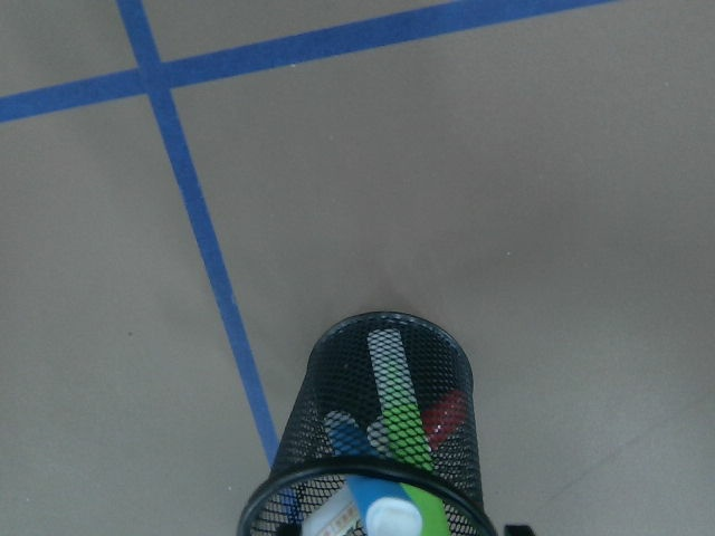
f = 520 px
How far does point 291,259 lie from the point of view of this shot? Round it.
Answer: From where the picture was taken, point 291,259 is about 23 cm away.
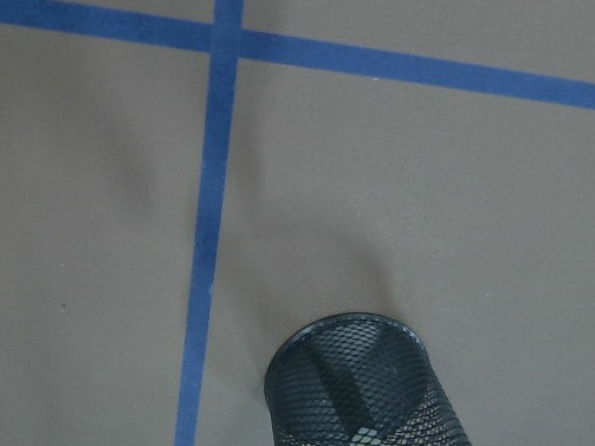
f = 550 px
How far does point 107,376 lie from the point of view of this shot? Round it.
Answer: From where the picture was taken, point 107,376 is about 25 cm away.
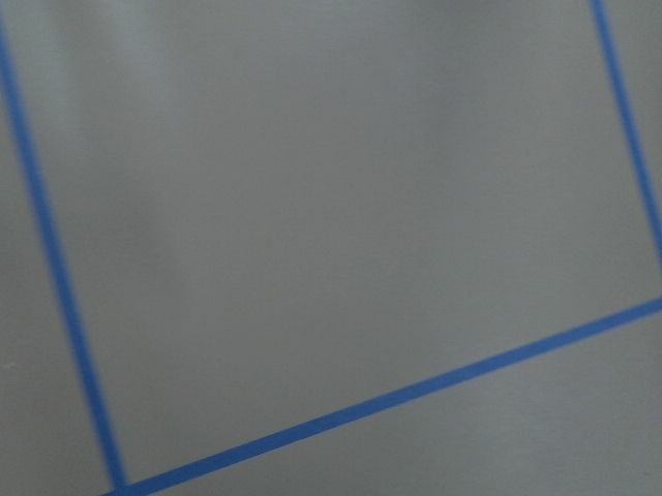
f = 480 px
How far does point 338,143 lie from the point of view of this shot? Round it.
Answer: From where the picture was taken, point 338,143 is about 32 cm away.
